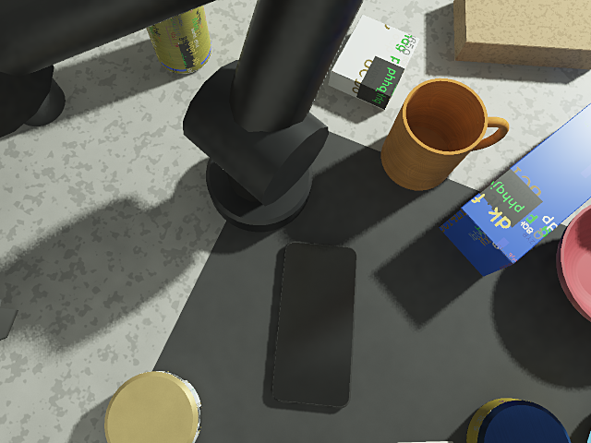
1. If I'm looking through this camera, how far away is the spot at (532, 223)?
About 46.8 cm.
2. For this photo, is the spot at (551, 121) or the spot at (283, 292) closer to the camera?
The spot at (283, 292).
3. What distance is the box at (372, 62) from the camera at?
About 55.4 cm.
